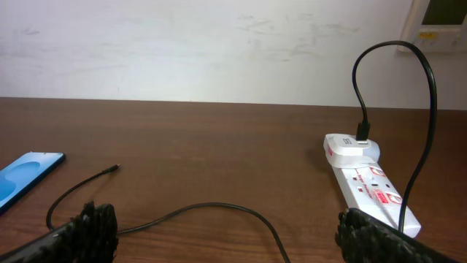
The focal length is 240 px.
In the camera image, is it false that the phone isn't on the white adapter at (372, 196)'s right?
no

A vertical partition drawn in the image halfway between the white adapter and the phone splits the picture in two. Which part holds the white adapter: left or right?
right

